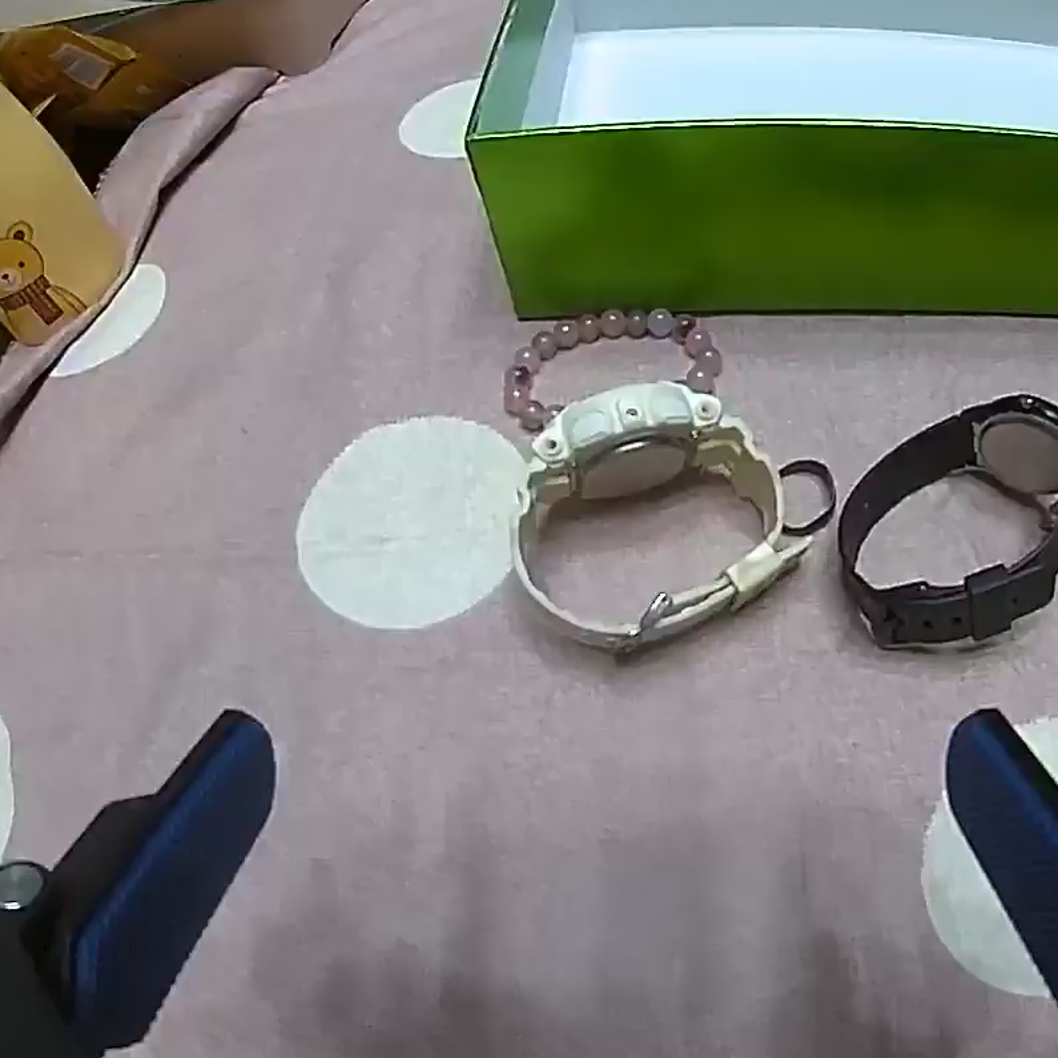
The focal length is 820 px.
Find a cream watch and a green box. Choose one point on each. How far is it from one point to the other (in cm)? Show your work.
Cream watch: pixel (632, 439), depth ≈ 19.2 cm
Green box: pixel (1046, 163), depth ≈ 19.1 cm
Gap in the image plane ≈ 14.0 cm
Depth gap = 19.2 − 19.1 = 0.1 cm
Distance = √(gap in the image plane² + depth gap²) = √(14.0² + 0.1²) = 14.0 cm
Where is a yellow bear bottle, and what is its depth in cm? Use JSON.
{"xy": [11, 212], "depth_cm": 25.5}
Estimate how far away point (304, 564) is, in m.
0.226
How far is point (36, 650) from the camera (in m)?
0.218
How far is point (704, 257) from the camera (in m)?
0.236
